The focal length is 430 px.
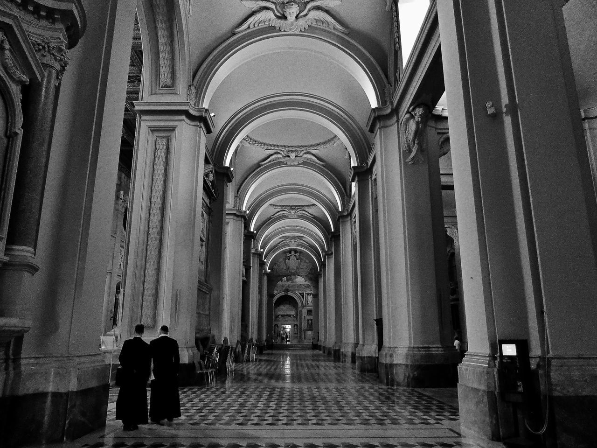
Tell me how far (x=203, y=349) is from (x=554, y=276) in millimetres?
8658

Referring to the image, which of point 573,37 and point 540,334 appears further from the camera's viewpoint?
point 573,37

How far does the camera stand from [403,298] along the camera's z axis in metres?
8.47

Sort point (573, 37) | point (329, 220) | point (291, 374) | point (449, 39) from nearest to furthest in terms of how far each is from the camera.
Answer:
point (449, 39), point (573, 37), point (291, 374), point (329, 220)

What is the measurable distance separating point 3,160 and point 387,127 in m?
7.82

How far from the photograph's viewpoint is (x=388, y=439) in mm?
4016

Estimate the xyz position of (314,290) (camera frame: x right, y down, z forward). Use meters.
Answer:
(1.38, 5.70, 37.31)

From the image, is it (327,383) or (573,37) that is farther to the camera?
(327,383)

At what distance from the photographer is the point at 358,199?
1312 cm

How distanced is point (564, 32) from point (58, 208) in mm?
5283

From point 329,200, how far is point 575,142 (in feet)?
58.9

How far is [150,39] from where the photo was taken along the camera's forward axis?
897 centimetres

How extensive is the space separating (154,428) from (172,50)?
7.58 meters

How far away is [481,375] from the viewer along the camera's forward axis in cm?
406

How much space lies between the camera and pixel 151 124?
9.27 meters

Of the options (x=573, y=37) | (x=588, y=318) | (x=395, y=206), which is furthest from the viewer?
(x=395, y=206)

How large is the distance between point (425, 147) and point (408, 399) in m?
4.84

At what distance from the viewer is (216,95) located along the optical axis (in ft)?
41.6

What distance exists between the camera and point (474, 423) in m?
4.09

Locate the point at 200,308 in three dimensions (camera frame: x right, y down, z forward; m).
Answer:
(-2.49, 2.16, 11.09)

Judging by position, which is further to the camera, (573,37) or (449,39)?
(573,37)

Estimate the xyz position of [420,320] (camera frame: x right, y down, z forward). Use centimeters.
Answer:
(230, 182, 818)

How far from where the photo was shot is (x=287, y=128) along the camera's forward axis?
1705 cm
